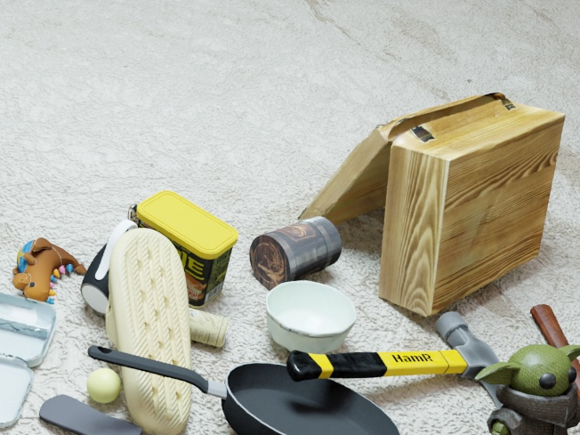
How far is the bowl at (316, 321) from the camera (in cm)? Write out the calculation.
Opposite edges: (265, 317), (356, 317)
Actual size ≈ 11.7 cm
Size in the image = 356 − 265 = 91 px
Focal length ≈ 820 px
Distance = focal length × actual size ÷ size in the image = 820 × 11.7 ÷ 91 = 105.4 cm
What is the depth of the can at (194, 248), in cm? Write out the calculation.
Opposite edges: (153, 194), (220, 292)
Actual size ≈ 15.8 cm
Size in the image = √((220 − 153)² + (292 − 194)²) = 119 px
Distance = focal length × actual size ÷ size in the image = 820 × 15.8 ÷ 119 = 108.9 cm
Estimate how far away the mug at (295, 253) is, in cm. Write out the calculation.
Opposite edges: (251, 267), (339, 234)
Actual size ≈ 13.3 cm
Size in the image = √((339 − 251)² + (267 − 234)²) = 94 px
Distance = focal length × actual size ÷ size in the image = 820 × 13.3 ÷ 94 = 116.0 cm
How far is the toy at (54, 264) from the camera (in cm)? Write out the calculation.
Opposite edges: (12, 282), (85, 269)
Actual size ≈ 9.7 cm
Size in the image = √((85 − 12)² + (282 − 269)²) = 74 px
Distance = focal length × actual size ÷ size in the image = 820 × 9.7 ÷ 74 = 107.5 cm
